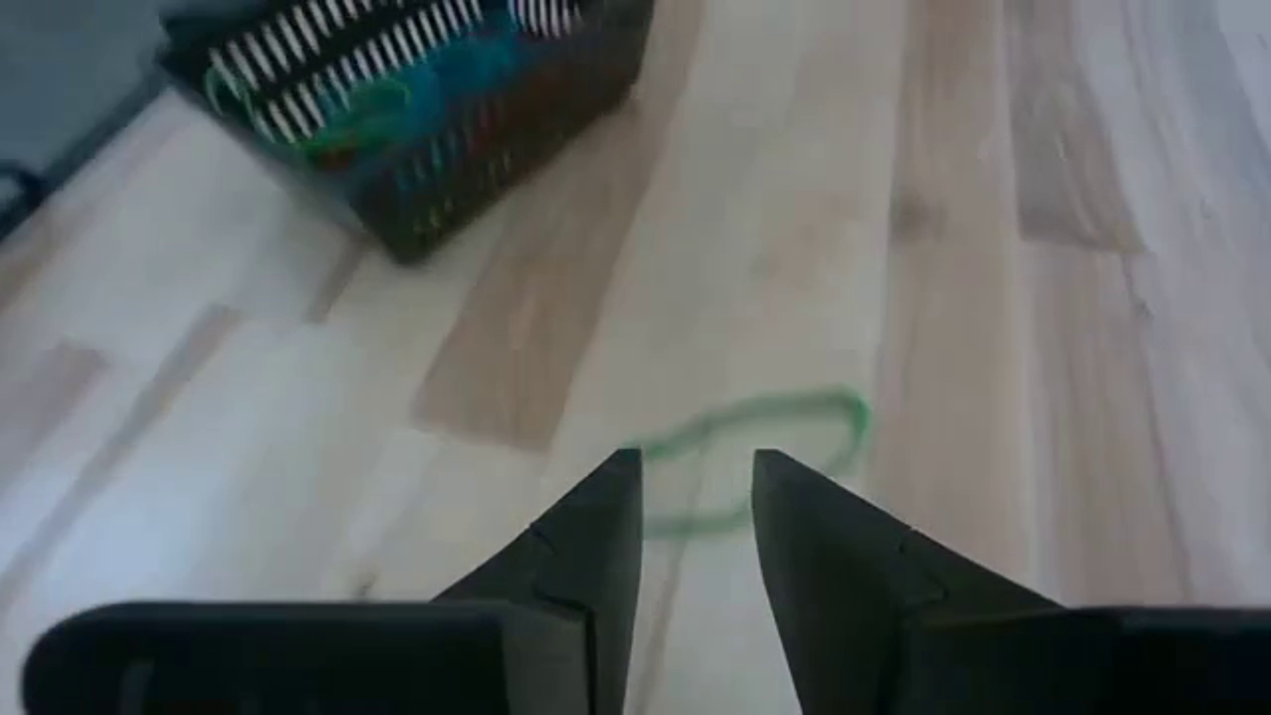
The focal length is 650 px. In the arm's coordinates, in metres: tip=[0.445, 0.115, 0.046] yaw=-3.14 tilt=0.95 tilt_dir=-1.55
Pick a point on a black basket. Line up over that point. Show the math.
Black basket: at (302, 50)
Spot straight below the gripper: (689, 568)
Error right in the picture ≈ -0.132 m
Error up in the picture ≈ 0.171 m
Picture right, in the arm's axes = (cos(yaw), sin(yaw)) = (cos(-3.14), sin(-3.14)) = (-1.000, -0.002)
Picture up, in the arm's axes = (-sin(yaw), cos(yaw)) = (0.002, -1.000)
Move = error right × picture right + error up × picture up = -0.132 × (-1.000, -0.002) + 0.171 × (0.002, -1.000) = (0.132, -0.171) m
New position = tip + move = (0.445, 0.115) + (0.132, -0.171) = (0.577, -0.056) m
Distance to move = √(0.132² + (-0.171)²) = 0.216 m
Lined up before the move (within 0.02 m)? 0.216 ≥ 0.02, so no
